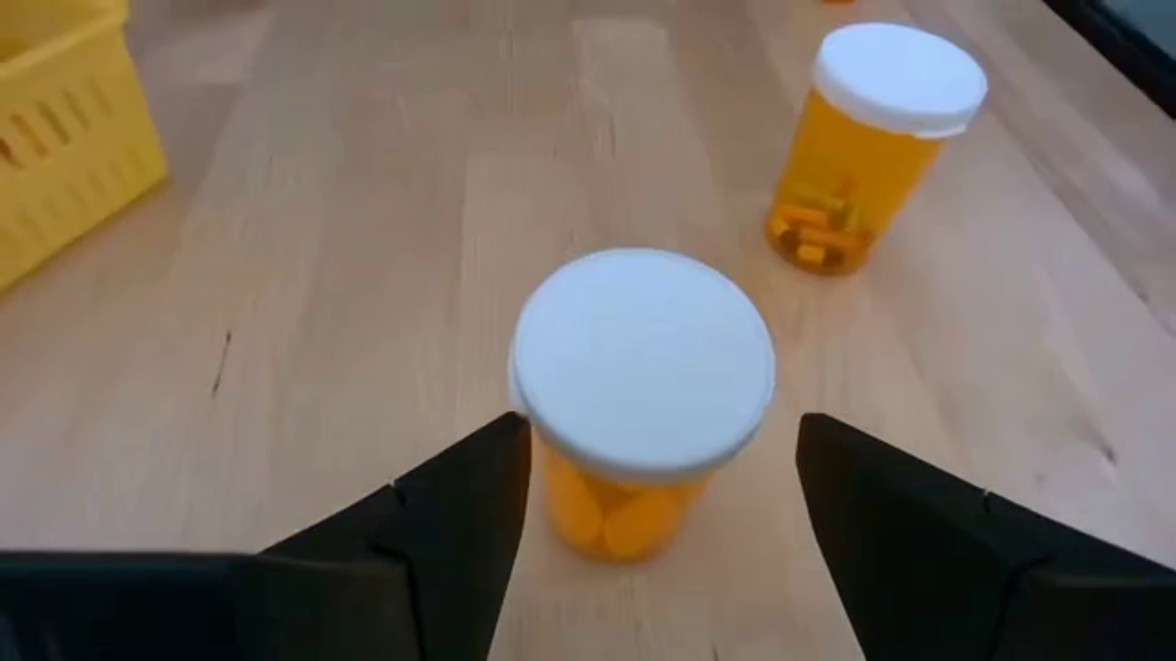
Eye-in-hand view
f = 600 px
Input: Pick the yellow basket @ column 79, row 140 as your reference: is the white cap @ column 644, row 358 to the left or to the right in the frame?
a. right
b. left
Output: a
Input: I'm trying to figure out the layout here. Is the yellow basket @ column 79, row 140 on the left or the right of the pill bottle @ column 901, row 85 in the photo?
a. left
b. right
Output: a
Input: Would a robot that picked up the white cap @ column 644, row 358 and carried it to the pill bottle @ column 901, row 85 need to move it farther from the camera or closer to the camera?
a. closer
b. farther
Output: b
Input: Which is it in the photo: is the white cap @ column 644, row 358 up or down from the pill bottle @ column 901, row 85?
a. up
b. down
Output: b
